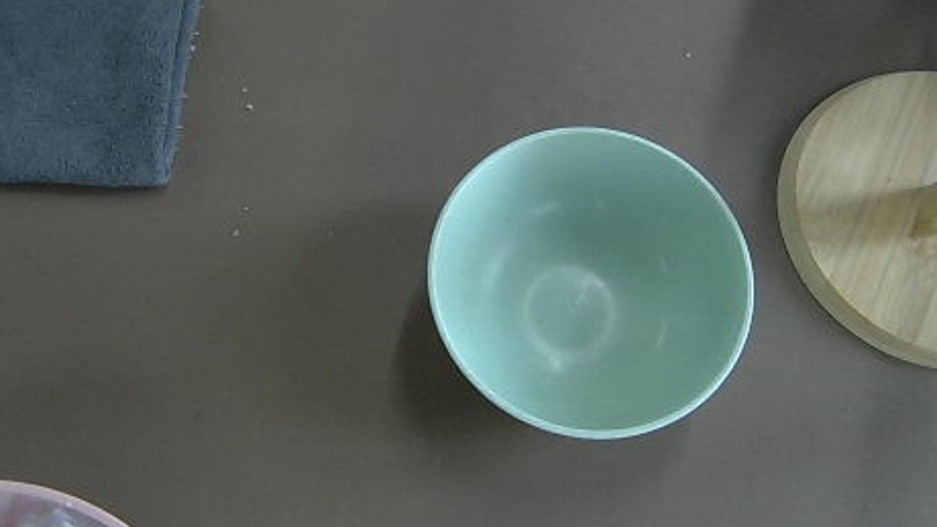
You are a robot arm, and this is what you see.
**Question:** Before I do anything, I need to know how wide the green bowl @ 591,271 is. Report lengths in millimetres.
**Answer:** 133

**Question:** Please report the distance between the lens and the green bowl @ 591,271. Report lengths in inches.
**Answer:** 17.2

